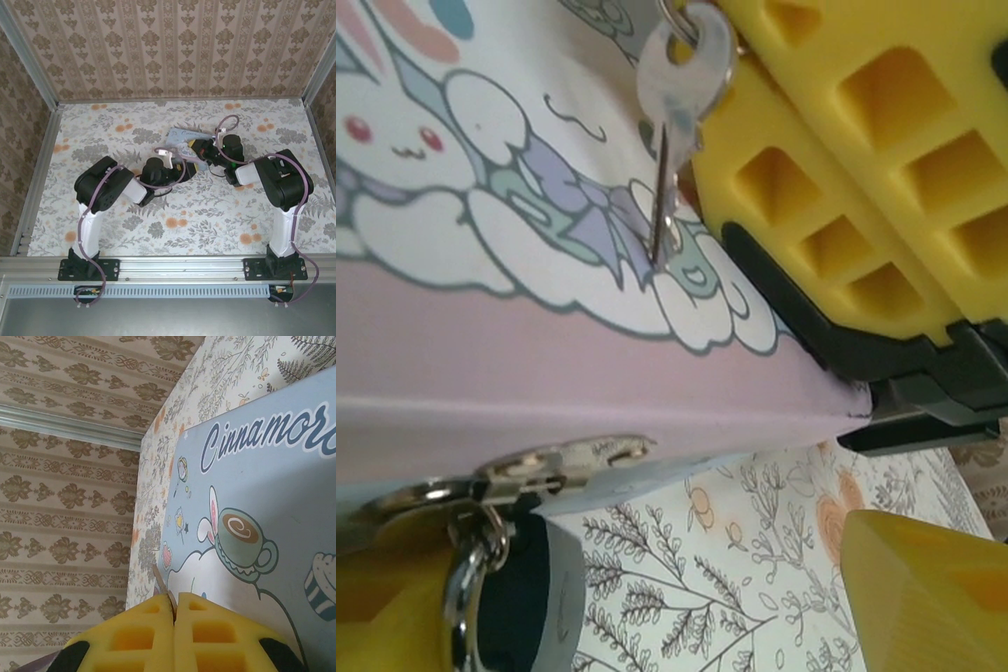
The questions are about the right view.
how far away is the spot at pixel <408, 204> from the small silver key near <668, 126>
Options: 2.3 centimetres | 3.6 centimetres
3.6 centimetres
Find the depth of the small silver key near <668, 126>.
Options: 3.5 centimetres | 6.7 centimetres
6.7 centimetres
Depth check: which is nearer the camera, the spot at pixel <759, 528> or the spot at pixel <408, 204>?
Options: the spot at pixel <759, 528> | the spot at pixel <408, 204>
the spot at pixel <408, 204>
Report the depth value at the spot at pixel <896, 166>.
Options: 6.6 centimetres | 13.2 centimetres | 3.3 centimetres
6.6 centimetres
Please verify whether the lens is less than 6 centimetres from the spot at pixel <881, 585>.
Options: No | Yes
No
